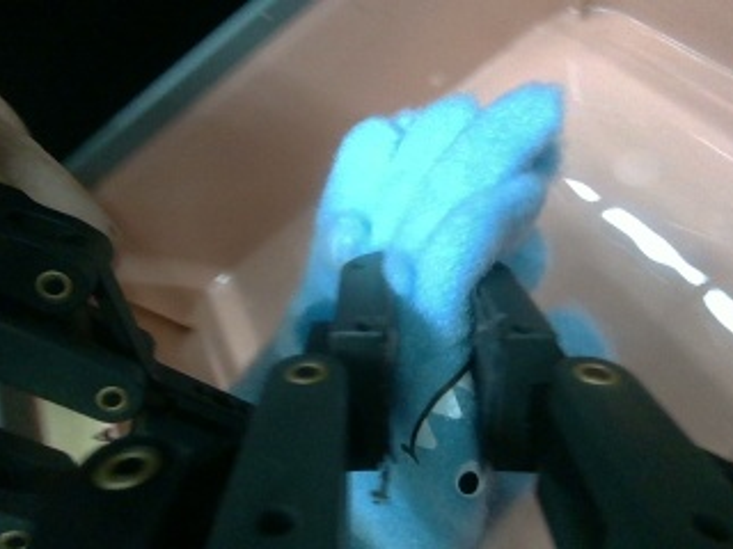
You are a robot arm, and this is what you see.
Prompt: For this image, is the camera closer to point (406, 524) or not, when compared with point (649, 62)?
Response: Yes

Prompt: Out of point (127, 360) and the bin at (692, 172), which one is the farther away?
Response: That's the bin at (692, 172).

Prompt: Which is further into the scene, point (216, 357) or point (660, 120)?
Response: Point (216, 357).

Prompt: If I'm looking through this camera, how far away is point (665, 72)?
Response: I'd estimate 19.0 centimetres.

